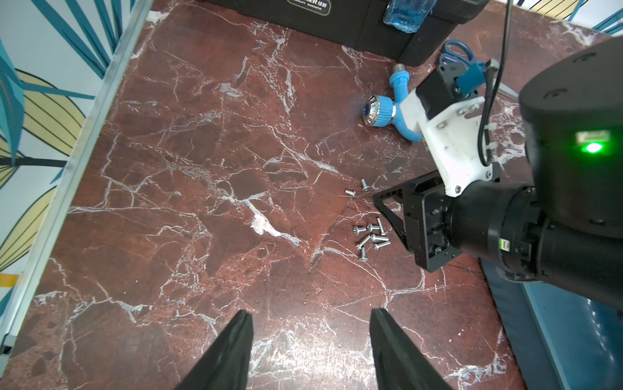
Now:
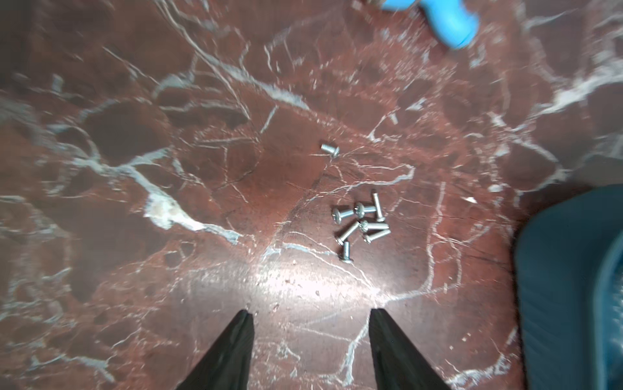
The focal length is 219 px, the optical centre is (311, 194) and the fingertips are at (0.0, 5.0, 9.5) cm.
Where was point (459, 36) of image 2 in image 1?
[415, 136]
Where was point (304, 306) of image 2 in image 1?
[337, 293]
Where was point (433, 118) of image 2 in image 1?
[408, 176]
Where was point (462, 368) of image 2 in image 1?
[464, 362]
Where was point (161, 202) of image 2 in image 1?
[259, 219]
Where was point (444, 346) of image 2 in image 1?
[444, 339]
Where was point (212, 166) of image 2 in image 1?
[287, 201]
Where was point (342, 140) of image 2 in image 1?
[356, 188]
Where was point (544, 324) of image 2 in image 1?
[514, 327]
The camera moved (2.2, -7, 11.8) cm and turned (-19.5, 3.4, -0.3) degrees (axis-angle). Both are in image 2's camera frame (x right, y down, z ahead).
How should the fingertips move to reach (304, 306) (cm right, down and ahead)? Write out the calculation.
In image 1: (337, 293)
Lens distortion: small
With the camera's turn undone = (337, 293) rotated by (19.5, -3.4, 0.3) degrees = (322, 212)
Disparity in y = 212 - 306 = -94 px
Pixels from centre = 212 - 194 = 18 px
Depth = (focal length * move down - pixels from centre * move ahead) / disparity = (219 * (-7) - 18 * 11.8) / (-94) = (-1533 - 212.4) / (-94) = -1745.4 / (-94) = 18.6 cm
Right of the camera: about -0.6 cm
Down from the camera: about 8.8 cm
From the fingertips = (right, down, depth) - fingertips = (-0.6, 8.8, 18.6) - (0.0, 5.0, 9.5) = (-0.6, 3.8, 9.1) cm
Would the fingertips close on that exact spot? no
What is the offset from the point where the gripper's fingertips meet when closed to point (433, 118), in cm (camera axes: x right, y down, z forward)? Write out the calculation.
In image 1: (408, 176)
Lens distortion: small
With the camera's turn undone = (408, 176) rotated by (19.5, -3.4, 0.3) degrees = (401, 98)
Disparity in x = 401 - 433 = -32 px
Pixels from centre = 401 - 311 = 90 px
Depth = (focal length * move right - pixels from centre * move ahead) / disparity = (219 * 2.2 - 90 * 11.8) / (-32) = (481.8 - 1062) / (-32) = -580.2 / (-32) = 18.1 cm
Right of the camera: about 10.1 cm
Down from the camera: about -6.0 cm
From the fingertips = (right, down, depth) - fingertips = (10.1, -6.0, 18.1) - (0.0, 5.0, 9.5) = (10.1, -11.0, 8.6) cm
Would the fingertips close on that exact spot? no
